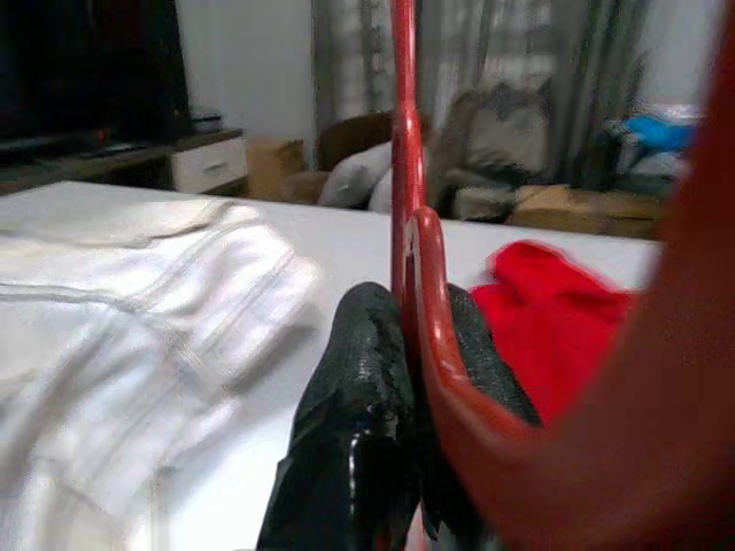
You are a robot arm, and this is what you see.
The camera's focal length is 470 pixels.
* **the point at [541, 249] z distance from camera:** 56 cm
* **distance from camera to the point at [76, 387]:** 26 cm
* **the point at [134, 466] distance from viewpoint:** 27 cm
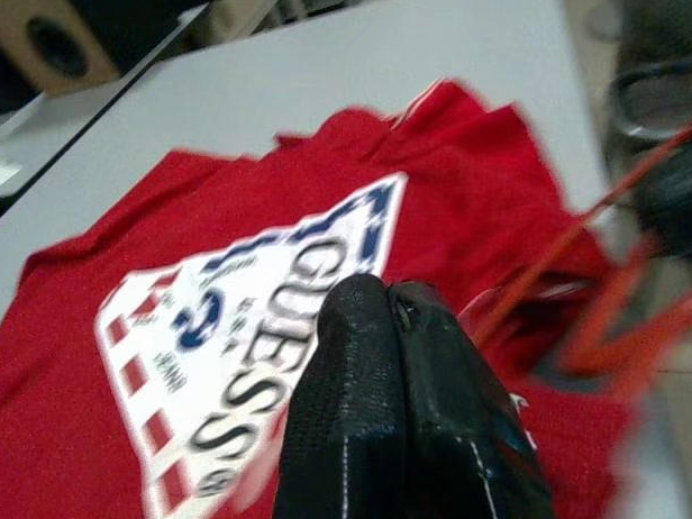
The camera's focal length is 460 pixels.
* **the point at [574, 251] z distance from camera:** 23 cm
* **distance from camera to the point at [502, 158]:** 34 cm
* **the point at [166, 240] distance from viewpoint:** 38 cm
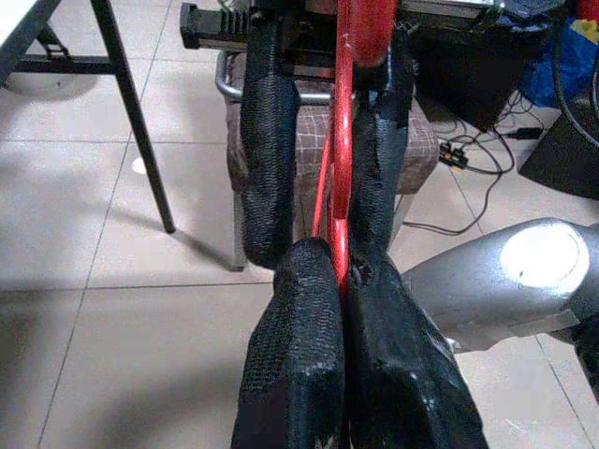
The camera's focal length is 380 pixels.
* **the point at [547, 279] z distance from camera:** 27 cm
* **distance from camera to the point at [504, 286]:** 28 cm
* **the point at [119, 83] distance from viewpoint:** 69 cm
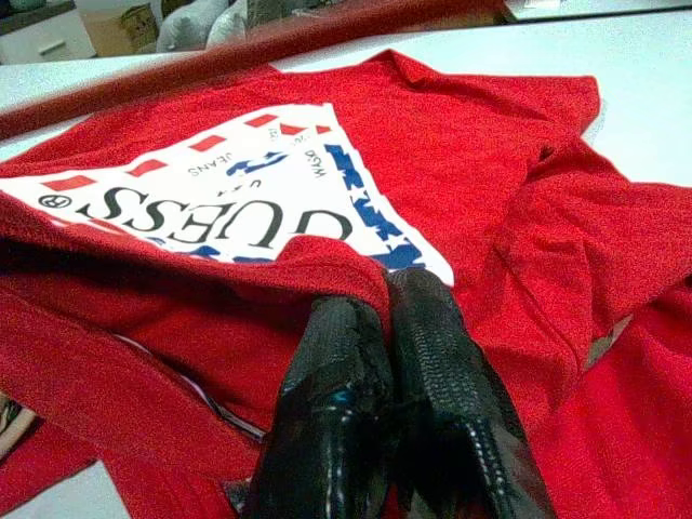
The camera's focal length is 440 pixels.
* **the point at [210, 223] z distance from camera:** 24 cm
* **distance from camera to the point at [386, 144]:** 29 cm
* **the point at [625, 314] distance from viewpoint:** 18 cm
